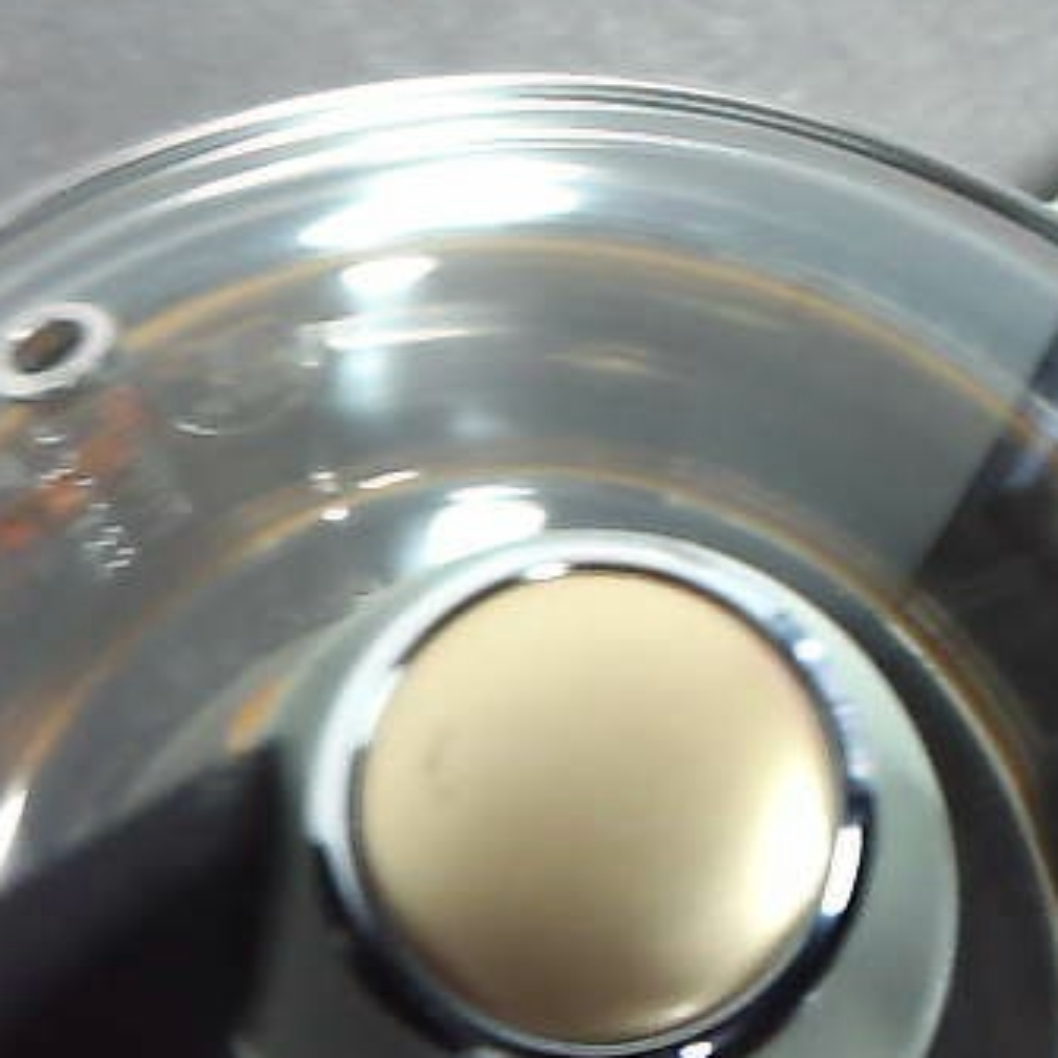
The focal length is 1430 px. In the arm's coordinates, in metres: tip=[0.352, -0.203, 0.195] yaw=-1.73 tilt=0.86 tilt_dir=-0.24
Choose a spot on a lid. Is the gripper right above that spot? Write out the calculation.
Lid: pixel (656, 684)
Where the gripper would land: (668, 778)
Gap right in the picture ≈ -0.003 m
Gap up in the picture ≈ 0.005 m
Picture right, in the arm's axes = (cos(yaw), sin(yaw)) = (cos(-1.73), sin(-1.73)) = (-0.159, -0.987)
Picture up, in the arm's axes = (-sin(yaw), cos(yaw)) = (0.987, -0.159)
Move = gap right · picture right + gap up · picture up = -0.003 · (-0.159, -0.987) + 0.005 · (0.987, -0.159) = (0.005, 0.002) m
Target = tip + move = (0.352, -0.203) + (0.005, 0.002) = (0.357, -0.201) m
Length of the move = √(0.005² + 0.002²) = 0.005 m
Lined up (within 0.02 m)? 0.005 < 0.02, so yes
